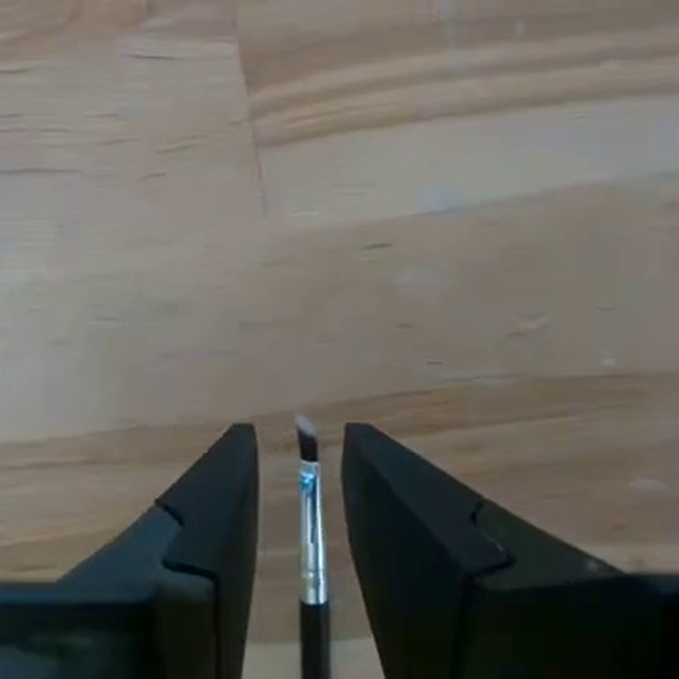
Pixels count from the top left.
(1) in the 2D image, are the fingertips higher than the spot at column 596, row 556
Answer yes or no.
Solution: yes
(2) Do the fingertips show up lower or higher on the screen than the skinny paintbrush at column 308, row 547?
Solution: higher
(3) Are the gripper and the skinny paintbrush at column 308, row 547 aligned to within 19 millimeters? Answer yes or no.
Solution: no
